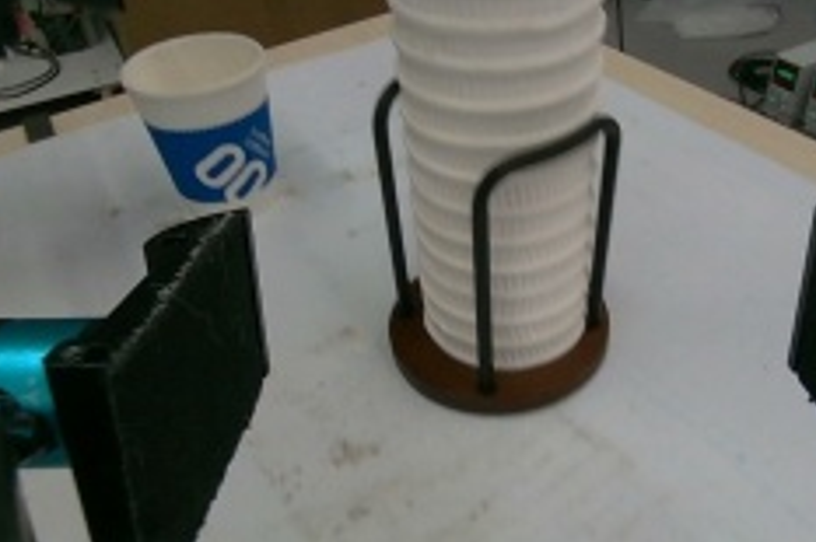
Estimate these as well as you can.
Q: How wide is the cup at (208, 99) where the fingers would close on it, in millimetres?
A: 68 mm
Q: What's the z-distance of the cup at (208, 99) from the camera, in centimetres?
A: 40.2 cm
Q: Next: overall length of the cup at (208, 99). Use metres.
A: 0.100 m
